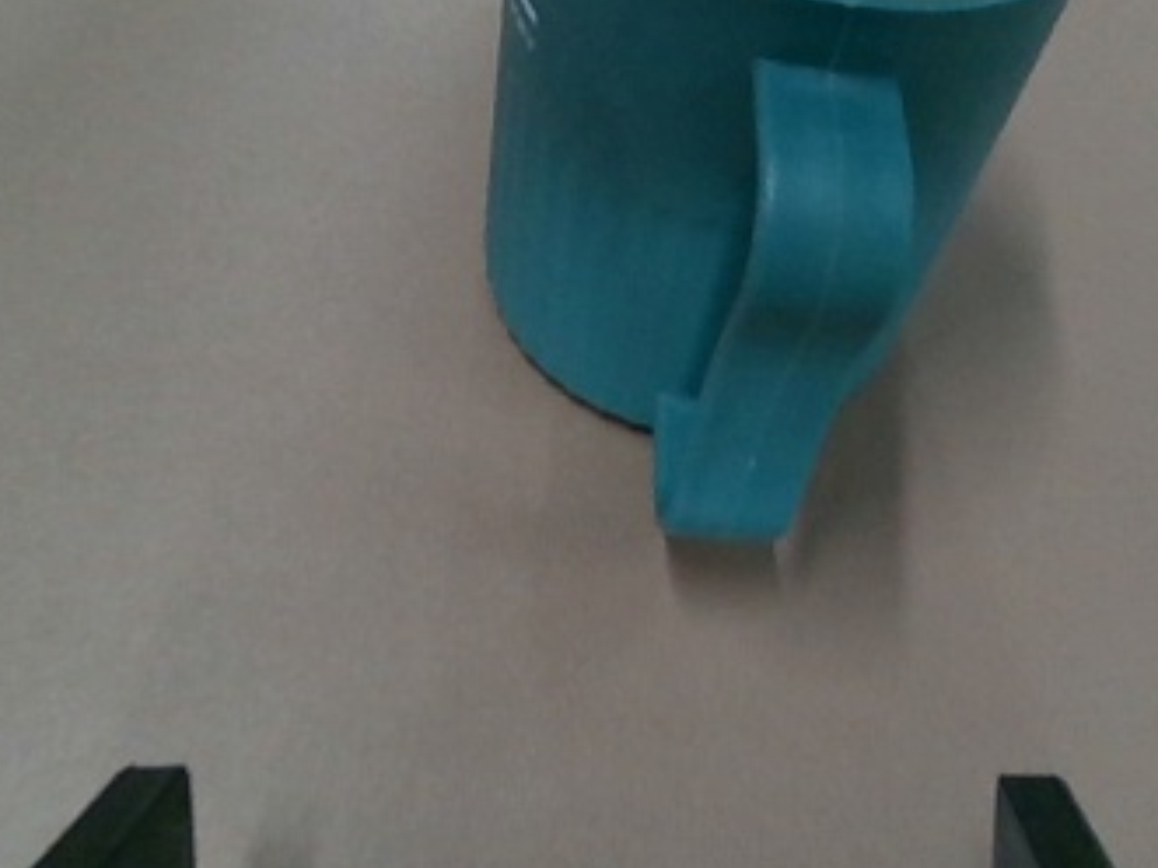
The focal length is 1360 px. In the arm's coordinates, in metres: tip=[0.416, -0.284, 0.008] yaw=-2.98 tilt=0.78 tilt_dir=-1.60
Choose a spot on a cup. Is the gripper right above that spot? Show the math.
Cup: at (764, 148)
Spot straight below the gripper: (588, 831)
Gap right in the picture ≈ 0.008 m
Gap up in the picture ≈ 0.049 m
Picture right, in the arm's axes = (cos(yaw), sin(yaw)) = (cos(-2.98), sin(-2.98)) = (-0.987, -0.161)
Picture up, in the arm's axes = (-sin(yaw), cos(yaw)) = (0.161, -0.987)
Move = gap right × picture right + gap up × picture up = 0.008 × (-0.987, -0.161) + 0.049 × (0.161, -0.987) = (0.000, -0.050) m
Target = tip + move = (0.416, -0.284) + (0.000, -0.050) = (0.416, -0.334) m
Length of the move = √(0.000² + (-0.050)²) = 0.050 m
Lined up (within 0.02 m)? 0.050 ≥ 0.02, so no
